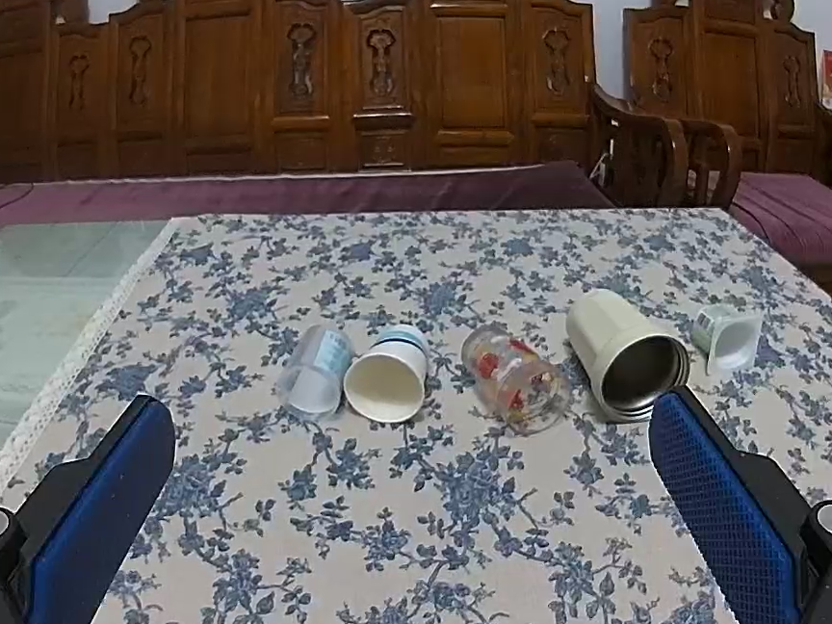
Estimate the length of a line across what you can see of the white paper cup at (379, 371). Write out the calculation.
True span ≈ 6.8 cm
Endpoints: (348, 367), (426, 377)
Span in the image = √((426 − 348)² + (377 − 367)²) = 79 px
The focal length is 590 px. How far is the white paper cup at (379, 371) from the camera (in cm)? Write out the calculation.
Depth = focal length × true span ÷ span in the image = 590 × 6.8 ÷ 79 = 50.8 cm
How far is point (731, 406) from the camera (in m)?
0.51
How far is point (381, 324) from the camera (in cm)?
66.2
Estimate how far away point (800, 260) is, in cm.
108.3
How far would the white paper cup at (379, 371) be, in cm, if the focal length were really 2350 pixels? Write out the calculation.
Depth = focal length × true span ÷ span in the image = 2350 × 6.8 ÷ 79 = 202.3 cm
